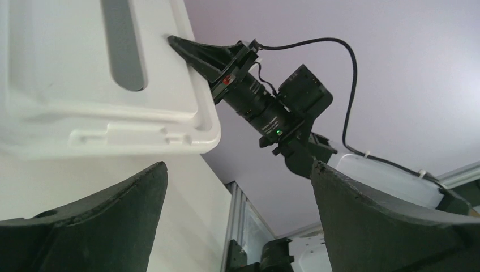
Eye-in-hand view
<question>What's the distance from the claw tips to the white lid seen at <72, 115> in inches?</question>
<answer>5.9 inches</answer>
